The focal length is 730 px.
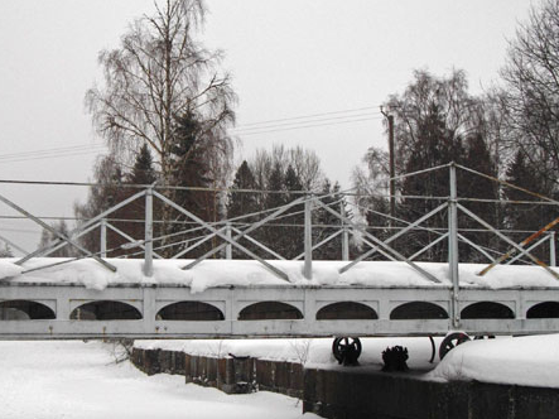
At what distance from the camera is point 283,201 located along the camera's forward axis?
46.3 m

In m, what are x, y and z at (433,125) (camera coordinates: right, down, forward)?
(6.59, -3.58, 32.26)

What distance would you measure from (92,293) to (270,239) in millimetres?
23197

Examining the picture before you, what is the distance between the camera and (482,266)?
13057mm

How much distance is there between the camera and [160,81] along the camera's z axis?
24551 mm

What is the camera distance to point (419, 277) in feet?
38.7

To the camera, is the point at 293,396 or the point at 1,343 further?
the point at 1,343

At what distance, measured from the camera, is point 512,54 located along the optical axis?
2393 centimetres

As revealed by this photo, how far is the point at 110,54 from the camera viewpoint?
24507mm

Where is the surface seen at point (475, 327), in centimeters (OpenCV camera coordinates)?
(320, 194, 1214)

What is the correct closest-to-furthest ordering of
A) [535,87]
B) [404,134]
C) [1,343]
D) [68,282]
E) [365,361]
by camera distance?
[68,282] < [365,361] < [535,87] < [404,134] < [1,343]

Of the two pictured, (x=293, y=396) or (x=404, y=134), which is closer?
(x=293, y=396)

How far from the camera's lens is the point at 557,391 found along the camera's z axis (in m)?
9.32

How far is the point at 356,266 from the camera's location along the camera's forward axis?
11.6 m

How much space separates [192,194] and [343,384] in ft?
44.6

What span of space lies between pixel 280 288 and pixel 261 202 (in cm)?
3428

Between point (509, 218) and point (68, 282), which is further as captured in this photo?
point (509, 218)

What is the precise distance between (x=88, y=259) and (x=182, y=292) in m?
1.44

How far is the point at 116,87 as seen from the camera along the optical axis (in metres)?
24.2

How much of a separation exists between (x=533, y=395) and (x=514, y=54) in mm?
16457

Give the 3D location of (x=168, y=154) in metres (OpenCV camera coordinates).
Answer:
(-3.60, -1.77, 23.69)

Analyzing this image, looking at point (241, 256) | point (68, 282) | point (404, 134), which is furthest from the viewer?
point (404, 134)

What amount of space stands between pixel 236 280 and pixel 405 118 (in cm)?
2588
